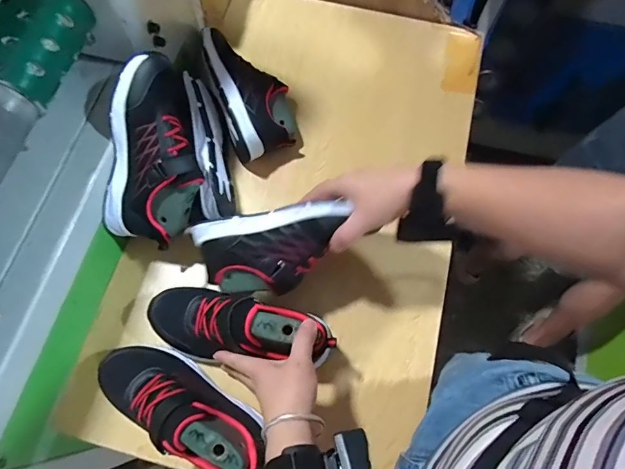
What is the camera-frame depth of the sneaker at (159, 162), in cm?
55.3
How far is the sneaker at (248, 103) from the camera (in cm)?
65.6
